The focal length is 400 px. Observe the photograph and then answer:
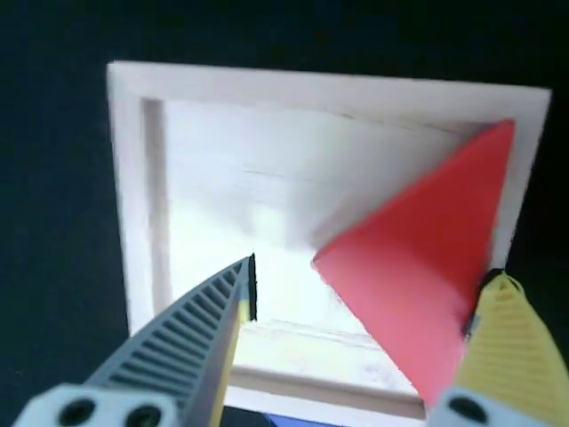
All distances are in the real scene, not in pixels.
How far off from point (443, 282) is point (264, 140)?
72 millimetres

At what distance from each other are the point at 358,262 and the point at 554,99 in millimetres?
71

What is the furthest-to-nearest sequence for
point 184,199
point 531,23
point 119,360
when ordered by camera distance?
1. point 184,199
2. point 531,23
3. point 119,360

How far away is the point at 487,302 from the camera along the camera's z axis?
0.11m

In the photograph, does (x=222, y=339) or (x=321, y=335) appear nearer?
(x=222, y=339)

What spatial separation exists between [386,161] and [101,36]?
0.312ft

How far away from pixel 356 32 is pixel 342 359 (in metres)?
0.11

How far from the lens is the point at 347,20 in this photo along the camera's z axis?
0.375ft

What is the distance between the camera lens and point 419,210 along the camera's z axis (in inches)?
4.81

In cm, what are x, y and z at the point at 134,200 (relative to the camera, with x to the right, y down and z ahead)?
(-4.7, -0.3, 13.6)

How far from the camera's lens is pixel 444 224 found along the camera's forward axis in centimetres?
12.2

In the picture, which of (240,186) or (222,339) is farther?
(240,186)

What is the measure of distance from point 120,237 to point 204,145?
1.92 inches

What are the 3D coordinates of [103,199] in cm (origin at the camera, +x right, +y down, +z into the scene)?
(-6.0, -0.3, 14.1)

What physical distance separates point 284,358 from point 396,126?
0.294 feet

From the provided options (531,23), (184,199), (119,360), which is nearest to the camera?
(119,360)

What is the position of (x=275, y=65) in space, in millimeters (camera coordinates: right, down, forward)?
(0, -43, 121)

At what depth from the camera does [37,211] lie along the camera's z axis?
0.486 ft

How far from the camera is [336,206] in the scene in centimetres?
13.1

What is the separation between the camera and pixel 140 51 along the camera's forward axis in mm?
126

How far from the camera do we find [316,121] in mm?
120

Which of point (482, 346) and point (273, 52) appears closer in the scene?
point (482, 346)

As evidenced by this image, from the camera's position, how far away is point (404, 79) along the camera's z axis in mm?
113
